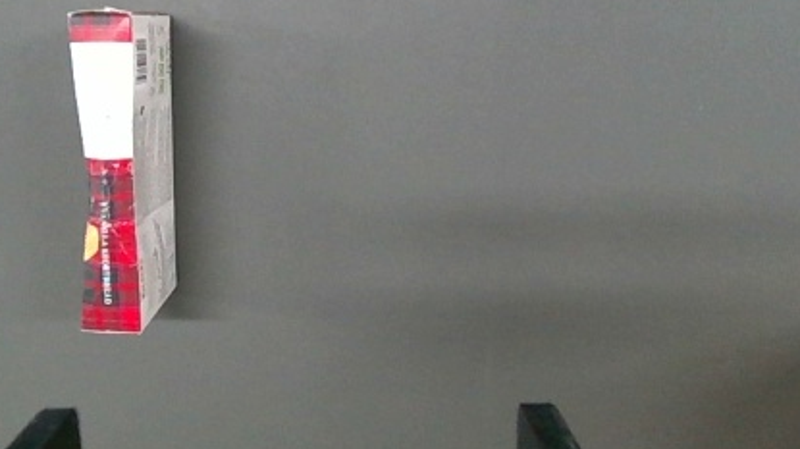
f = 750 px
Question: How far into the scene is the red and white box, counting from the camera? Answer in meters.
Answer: 0.435 m.

